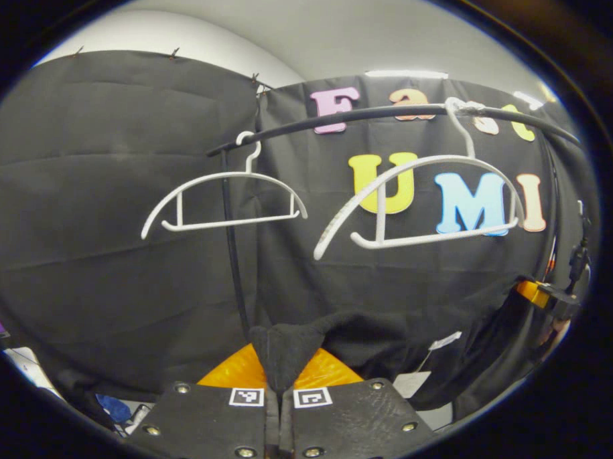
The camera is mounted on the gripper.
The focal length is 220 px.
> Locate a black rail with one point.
(x=385, y=112)
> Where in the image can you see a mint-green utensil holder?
I can't see the mint-green utensil holder here.
